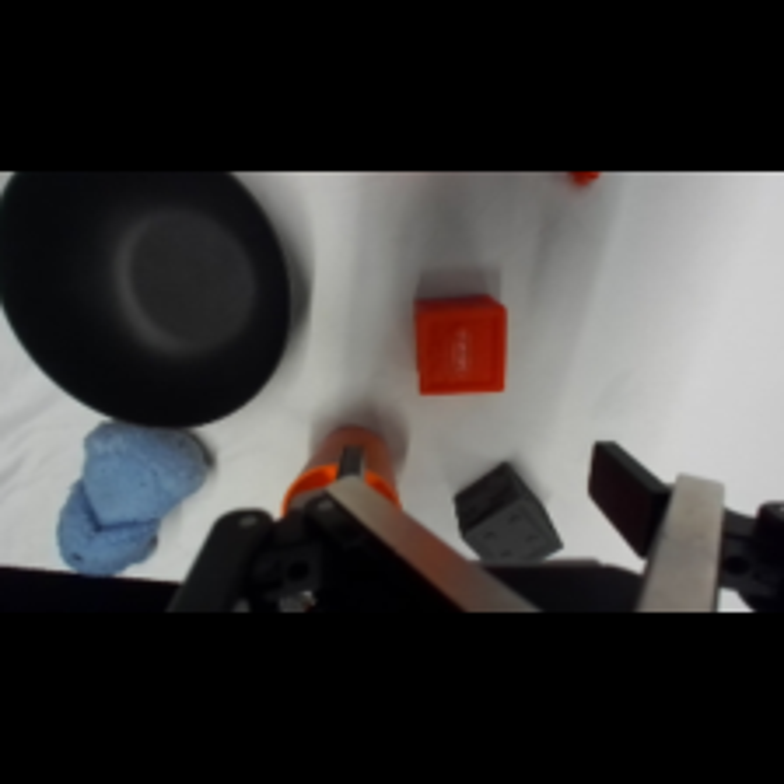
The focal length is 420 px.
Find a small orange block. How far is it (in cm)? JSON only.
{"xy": [460, 344], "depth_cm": 27.7}
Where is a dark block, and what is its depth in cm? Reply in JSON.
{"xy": [502, 519], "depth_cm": 32.2}
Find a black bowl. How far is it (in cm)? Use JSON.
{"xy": [152, 299], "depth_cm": 31.2}
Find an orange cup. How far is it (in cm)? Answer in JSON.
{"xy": [358, 435], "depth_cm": 33.1}
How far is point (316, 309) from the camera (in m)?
0.315
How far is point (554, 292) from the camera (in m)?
0.310
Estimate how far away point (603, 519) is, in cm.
37.5
